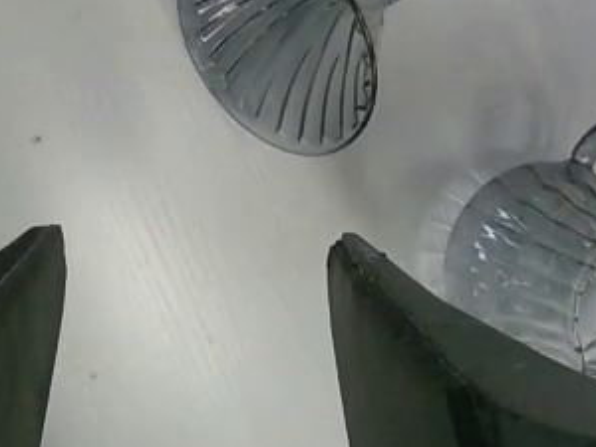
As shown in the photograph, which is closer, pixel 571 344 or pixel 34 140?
pixel 34 140

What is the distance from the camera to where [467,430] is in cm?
7.7

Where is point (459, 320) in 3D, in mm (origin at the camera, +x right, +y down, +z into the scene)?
(20, 12, 103)

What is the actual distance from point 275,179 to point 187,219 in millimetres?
49

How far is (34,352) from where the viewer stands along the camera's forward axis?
0.404 feet

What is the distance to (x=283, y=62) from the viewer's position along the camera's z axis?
1.264 ft

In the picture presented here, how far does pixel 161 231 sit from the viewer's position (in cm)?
38.4

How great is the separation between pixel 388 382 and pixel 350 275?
0.027 meters

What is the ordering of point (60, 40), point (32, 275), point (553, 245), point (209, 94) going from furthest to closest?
point (553, 245), point (209, 94), point (60, 40), point (32, 275)

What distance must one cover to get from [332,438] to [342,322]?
12.30 inches

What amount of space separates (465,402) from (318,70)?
0.328m

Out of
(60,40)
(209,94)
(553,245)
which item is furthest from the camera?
(553,245)

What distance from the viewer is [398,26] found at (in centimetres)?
40.0

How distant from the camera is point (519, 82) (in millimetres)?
429

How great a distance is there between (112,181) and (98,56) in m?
0.061

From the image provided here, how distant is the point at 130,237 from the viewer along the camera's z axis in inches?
14.95

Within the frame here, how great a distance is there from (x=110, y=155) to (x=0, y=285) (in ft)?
0.880

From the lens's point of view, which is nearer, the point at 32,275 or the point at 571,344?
the point at 32,275

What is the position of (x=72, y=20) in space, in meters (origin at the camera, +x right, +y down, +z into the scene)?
(-0.106, -0.095, 0.349)

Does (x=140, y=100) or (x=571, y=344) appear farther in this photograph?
(x=571, y=344)

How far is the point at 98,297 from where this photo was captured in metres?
0.381

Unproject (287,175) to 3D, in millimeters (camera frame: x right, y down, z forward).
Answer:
(-6, -25, 399)

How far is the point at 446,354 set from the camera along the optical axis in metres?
0.092
